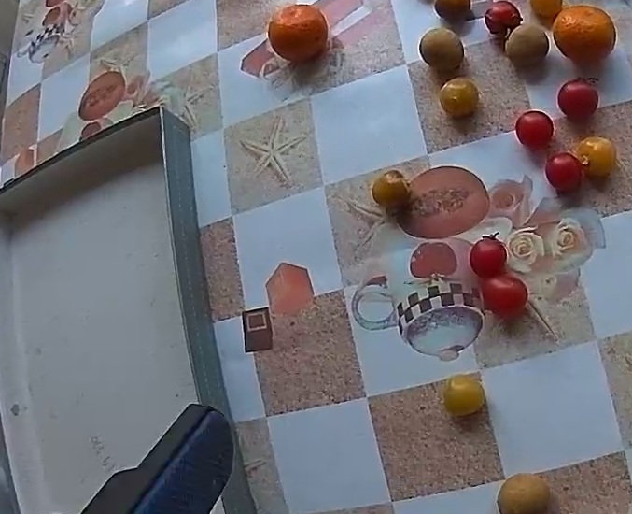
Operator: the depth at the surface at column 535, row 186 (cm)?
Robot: 30.4 centimeters
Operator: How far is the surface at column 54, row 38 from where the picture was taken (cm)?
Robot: 49.9 centimeters
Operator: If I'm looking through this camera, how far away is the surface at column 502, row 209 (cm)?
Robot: 30.9 centimeters
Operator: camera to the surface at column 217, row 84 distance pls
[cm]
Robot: 40.3 centimeters
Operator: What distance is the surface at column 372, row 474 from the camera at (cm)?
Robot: 31.5 centimeters
